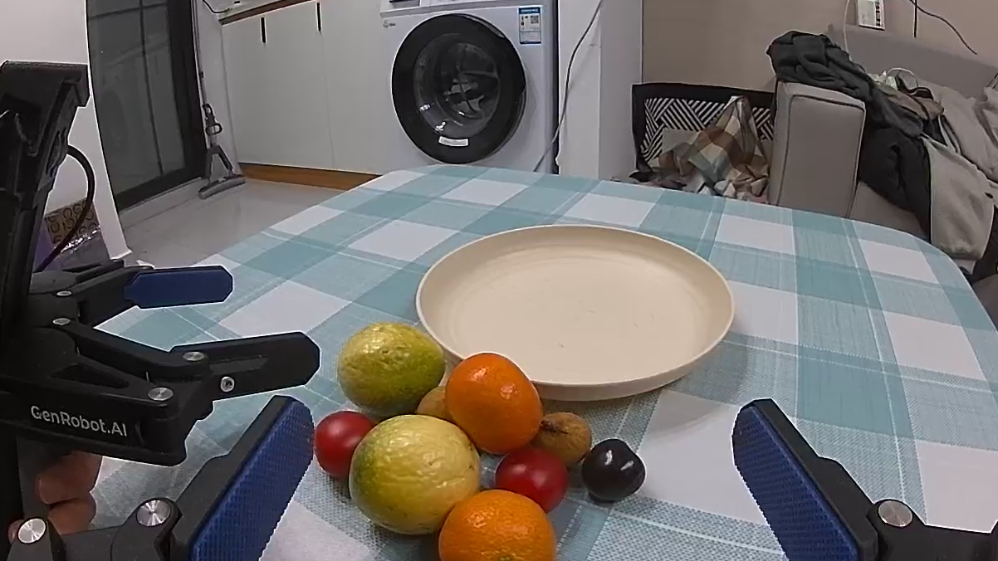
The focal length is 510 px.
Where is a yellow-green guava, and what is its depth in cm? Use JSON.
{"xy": [415, 472], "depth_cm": 16.3}
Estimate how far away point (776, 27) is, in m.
1.460
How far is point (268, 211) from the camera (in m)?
1.843
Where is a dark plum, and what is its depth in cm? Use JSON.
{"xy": [613, 470], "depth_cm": 18.8}
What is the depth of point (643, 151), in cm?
182.7
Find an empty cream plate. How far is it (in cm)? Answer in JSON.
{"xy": [575, 309], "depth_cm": 33.2}
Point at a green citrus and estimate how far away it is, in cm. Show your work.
Location: (390, 367)
Edges: (352, 336), (422, 397)
Span in the image = √((422 - 352)² + (397 - 336)²) = 93 px
Actual span ≈ 4.4 cm
Depth = focal length · actual span / span in the image = 510 · 4.4 / 93 = 24.1 cm
